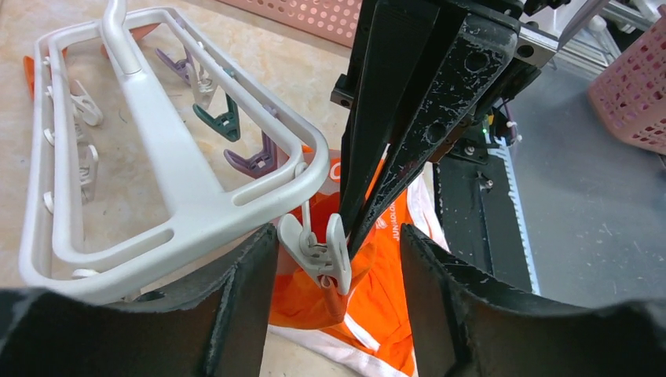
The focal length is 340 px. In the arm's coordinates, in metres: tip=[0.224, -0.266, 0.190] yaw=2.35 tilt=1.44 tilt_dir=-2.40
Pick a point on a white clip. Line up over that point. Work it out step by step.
White clip: at (322, 259)
Spot straight below the gripper: (338, 232)
Offset right in the image ≈ -0.005 m
Offset up in the image ≈ -0.008 m
Image right, in the arm's axes = (cos(yaw), sin(yaw)) = (cos(2.35), sin(2.35)) = (-0.703, 0.711)
Image up, in the arm's axes = (-sin(yaw), cos(yaw)) = (-0.711, -0.703)
Move = offset right × image right + offset up × image up = -0.005 × (-0.703, 0.711) + (-0.008) × (-0.711, -0.703) = (0.009, 0.002) m
Target = tip + move = (0.224, -0.266) + (0.009, 0.002) = (0.233, -0.264) m
Distance to move = √(0.009² + 0.002²) = 0.009 m
Lined up to begin with (within 0.02 m)? 0.009 < 0.02, so yes
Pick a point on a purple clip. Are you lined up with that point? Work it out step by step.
Purple clip: at (177, 66)
Spot straight below the gripper: (338, 232)
Offset right in the image ≈ -0.154 m
Offset up in the image ≈ 0.268 m
Image right, in the arm's axes = (cos(yaw), sin(yaw)) = (cos(2.35), sin(2.35)) = (-0.703, 0.711)
Image up, in the arm's axes = (-sin(yaw), cos(yaw)) = (-0.711, -0.703)
Move = offset right × image right + offset up × image up = -0.154 × (-0.703, 0.711) + 0.268 × (-0.711, -0.703) = (-0.082, -0.298) m
Target = tip + move = (0.224, -0.266) + (-0.082, -0.298) = (0.142, -0.564) m
Distance to move = √((-0.082)² + (-0.298)²) = 0.309 m
Lined up (within 0.02 m)? 0.309 ≥ 0.02, so no
